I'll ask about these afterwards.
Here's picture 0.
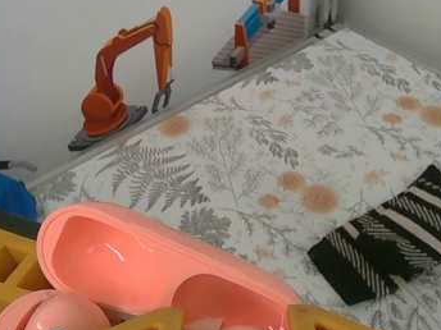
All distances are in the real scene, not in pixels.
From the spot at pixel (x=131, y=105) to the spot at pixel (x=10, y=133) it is 16.9 centimeters.
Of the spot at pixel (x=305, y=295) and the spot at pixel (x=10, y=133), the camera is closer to the spot at pixel (x=305, y=295).
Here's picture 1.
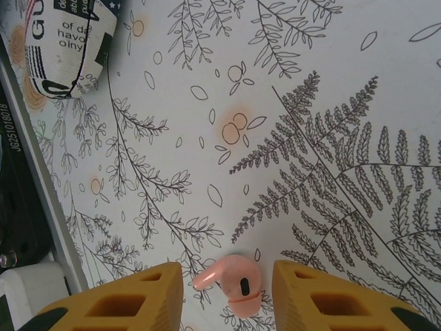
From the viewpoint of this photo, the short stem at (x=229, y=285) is 10.6 centimeters away.
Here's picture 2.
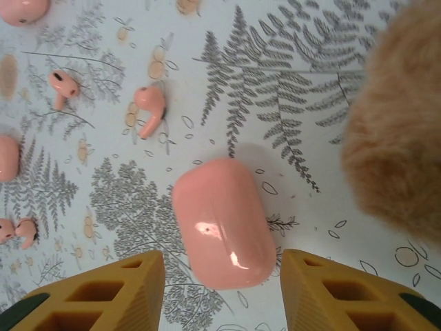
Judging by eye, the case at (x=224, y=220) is 11.9 centimeters from the camera.
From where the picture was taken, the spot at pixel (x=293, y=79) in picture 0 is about 70.4 centimeters away.
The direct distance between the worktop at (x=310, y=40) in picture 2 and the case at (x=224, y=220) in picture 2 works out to 8.6 centimeters.
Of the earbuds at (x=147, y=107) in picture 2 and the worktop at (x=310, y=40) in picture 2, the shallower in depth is the worktop.
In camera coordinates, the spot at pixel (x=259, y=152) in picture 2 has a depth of 13.0 centimeters.
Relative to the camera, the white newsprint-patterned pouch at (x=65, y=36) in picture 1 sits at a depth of 13.6 centimeters.
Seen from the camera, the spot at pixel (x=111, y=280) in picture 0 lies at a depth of 10.6 centimeters.
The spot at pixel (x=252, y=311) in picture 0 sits 9.7 centimeters from the camera.
